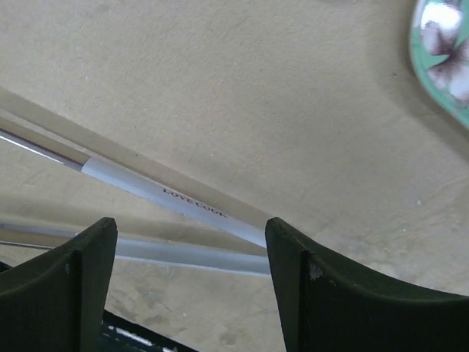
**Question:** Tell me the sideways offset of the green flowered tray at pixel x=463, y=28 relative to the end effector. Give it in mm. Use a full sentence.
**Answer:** The left/right gap between the gripper fingers and the green flowered tray measures 135 mm right.

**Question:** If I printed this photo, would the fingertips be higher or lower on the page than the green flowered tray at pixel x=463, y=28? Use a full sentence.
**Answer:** The fingertips are lower in the photo.

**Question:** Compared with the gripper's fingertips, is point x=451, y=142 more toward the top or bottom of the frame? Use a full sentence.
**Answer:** Point x=451, y=142 is closer to the top edge than the gripper's fingertips.

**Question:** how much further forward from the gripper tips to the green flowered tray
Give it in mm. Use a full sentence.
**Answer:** The remaining forward travel before the fingers are even with the green flowered tray is 82 mm.

